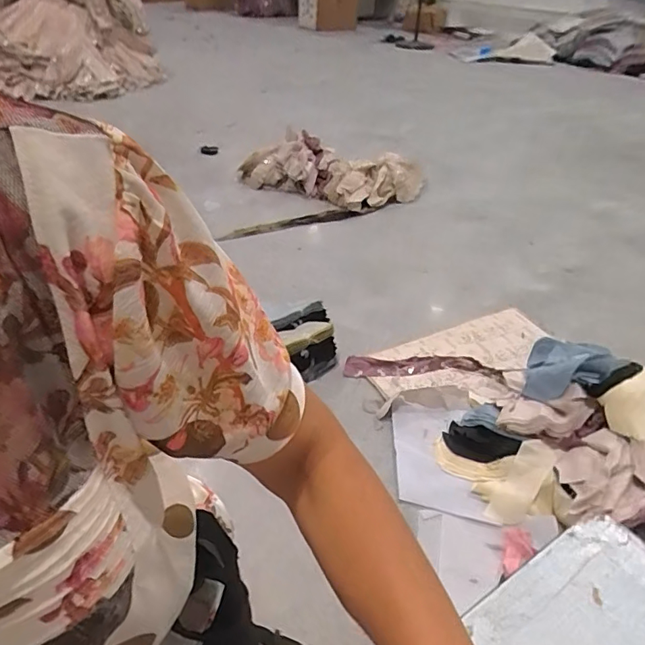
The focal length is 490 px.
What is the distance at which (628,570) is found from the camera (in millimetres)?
370

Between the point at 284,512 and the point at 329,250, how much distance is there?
92.0 centimetres

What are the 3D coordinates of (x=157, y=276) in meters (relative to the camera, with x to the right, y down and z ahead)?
(-0.070, -0.020, 0.208)

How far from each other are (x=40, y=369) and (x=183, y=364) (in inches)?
2.46

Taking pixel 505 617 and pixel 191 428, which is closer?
pixel 191 428

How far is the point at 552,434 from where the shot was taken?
889 mm

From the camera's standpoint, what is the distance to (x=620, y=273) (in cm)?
148.5

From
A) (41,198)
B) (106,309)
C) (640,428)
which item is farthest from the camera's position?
(640,428)

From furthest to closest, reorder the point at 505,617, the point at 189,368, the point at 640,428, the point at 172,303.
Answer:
the point at 640,428 > the point at 505,617 > the point at 189,368 > the point at 172,303

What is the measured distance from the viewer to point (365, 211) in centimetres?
173.4

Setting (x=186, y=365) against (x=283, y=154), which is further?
(x=283, y=154)

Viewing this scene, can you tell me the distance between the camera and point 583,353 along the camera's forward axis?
0.930m

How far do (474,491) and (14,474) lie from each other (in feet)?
2.799

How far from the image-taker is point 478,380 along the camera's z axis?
44.66 inches

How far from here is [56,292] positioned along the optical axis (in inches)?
7.16

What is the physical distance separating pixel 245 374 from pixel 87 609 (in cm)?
12.6

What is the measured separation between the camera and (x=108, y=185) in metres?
0.190

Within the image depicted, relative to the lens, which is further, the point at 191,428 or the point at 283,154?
the point at 283,154

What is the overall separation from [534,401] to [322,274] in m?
0.811

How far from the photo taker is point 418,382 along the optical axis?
1.127 metres

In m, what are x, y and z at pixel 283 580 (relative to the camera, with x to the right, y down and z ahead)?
(-0.063, 0.422, 0.799)

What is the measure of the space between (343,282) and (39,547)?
138.8 cm

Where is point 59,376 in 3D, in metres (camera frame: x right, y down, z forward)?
(-0.105, 0.022, 0.195)
